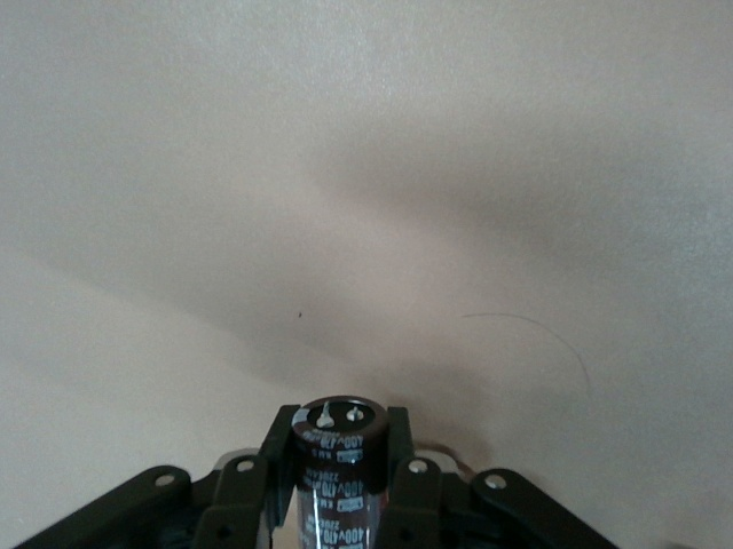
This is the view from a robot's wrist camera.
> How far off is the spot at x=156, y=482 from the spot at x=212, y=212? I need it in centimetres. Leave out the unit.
12.0
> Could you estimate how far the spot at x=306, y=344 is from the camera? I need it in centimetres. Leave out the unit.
21.0
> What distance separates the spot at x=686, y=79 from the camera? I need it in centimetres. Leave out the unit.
14.9
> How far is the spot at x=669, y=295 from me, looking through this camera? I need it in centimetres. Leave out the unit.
17.4
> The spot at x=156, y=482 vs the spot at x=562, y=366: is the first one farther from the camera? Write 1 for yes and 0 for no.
0
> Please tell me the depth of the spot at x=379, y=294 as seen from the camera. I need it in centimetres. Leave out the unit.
19.5
